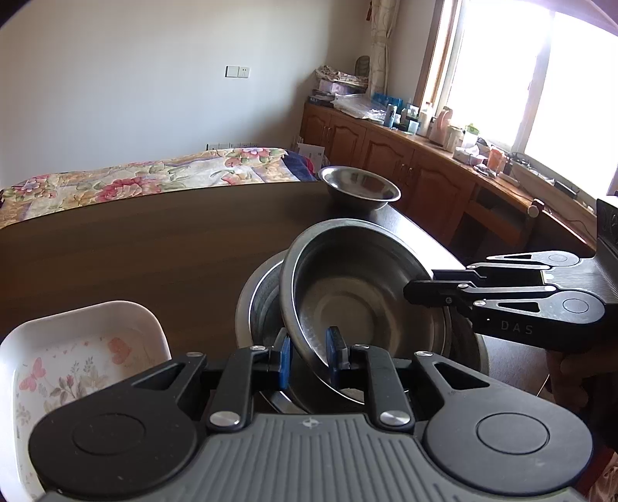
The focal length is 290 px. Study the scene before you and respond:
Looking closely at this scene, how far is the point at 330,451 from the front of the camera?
0.167 ft

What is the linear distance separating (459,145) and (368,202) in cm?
127.6

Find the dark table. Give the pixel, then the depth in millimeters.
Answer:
(135, 255), 268 millimeters

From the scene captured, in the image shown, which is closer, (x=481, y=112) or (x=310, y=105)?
(x=481, y=112)

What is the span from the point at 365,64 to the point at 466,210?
5.028 ft

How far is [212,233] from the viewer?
325 millimetres

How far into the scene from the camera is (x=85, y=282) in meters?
0.222

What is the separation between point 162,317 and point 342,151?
181.2cm

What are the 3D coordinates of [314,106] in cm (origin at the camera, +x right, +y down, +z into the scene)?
(1.6, -123.0, 192.6)

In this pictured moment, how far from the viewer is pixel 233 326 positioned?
0.750ft

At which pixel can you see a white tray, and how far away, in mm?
[77,359], 149 mm

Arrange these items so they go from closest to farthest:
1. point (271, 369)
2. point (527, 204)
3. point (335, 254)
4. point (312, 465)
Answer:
point (312, 465), point (271, 369), point (335, 254), point (527, 204)

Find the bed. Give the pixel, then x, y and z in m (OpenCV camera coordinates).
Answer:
[155,178], at (-0.638, -0.375, 1.010)

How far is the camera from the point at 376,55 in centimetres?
159.7

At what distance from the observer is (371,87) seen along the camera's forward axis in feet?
5.707

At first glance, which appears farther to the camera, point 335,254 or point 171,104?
point 171,104

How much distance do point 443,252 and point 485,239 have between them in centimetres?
105.5

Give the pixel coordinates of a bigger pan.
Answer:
[259, 305]

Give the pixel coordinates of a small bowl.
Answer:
(359, 187)

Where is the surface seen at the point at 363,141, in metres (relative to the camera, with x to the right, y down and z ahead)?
(0.308, -0.778, 1.609)

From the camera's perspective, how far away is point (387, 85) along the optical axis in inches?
68.78

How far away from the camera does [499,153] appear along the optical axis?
1116mm
